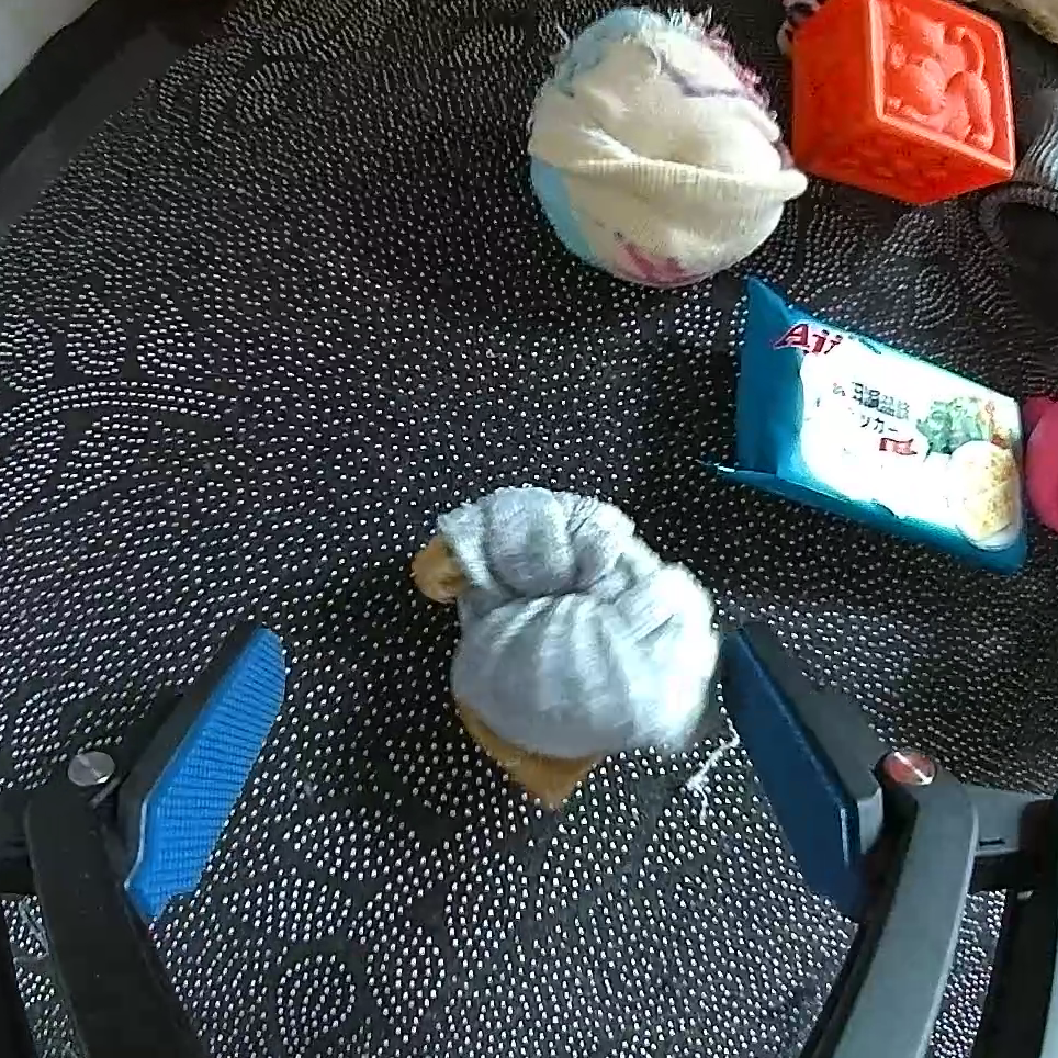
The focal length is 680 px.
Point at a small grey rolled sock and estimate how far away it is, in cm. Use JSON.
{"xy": [574, 642], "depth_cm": 10.8}
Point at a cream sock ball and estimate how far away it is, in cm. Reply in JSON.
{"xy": [655, 145], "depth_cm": 13.1}
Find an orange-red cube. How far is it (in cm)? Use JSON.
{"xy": [903, 88], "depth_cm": 13.8}
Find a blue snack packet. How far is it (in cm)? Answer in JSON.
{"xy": [875, 435], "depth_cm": 13.1}
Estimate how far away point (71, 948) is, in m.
0.042
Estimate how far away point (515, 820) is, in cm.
12.8
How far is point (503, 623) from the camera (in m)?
0.114
